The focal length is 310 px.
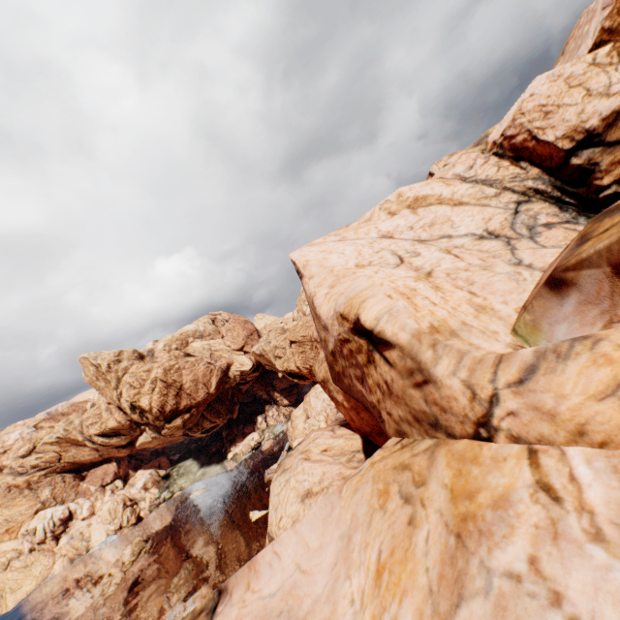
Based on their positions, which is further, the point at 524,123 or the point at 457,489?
the point at 524,123

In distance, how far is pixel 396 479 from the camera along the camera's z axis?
688 cm

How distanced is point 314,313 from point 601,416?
337 inches

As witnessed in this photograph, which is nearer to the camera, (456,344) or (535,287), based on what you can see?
(456,344)

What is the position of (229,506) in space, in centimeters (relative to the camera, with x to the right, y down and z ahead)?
(-1619, 3927, 6206)

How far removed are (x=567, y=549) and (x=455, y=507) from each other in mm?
1692

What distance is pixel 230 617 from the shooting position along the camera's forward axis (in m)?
6.84

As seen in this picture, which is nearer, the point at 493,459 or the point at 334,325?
the point at 493,459

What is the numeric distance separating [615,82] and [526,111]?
3.16 meters

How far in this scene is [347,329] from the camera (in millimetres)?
9719

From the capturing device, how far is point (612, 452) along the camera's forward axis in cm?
453

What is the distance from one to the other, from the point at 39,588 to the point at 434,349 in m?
112

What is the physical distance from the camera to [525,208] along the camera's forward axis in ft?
49.0

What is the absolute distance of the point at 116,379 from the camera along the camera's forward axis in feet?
247

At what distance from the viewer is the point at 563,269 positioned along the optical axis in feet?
22.8

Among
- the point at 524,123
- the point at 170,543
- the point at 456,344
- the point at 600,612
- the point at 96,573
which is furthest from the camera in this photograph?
the point at 96,573

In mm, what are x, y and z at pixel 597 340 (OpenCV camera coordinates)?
(5031, 534, 5430)

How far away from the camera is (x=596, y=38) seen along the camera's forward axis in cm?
1517

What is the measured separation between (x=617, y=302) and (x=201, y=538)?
68.6 m

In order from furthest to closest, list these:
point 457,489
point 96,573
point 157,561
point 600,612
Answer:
1. point 96,573
2. point 157,561
3. point 457,489
4. point 600,612

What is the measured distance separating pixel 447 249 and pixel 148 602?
6211 centimetres

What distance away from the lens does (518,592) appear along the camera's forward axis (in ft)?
12.7

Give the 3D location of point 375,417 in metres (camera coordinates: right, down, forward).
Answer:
(2.48, 4.05, 11.73)
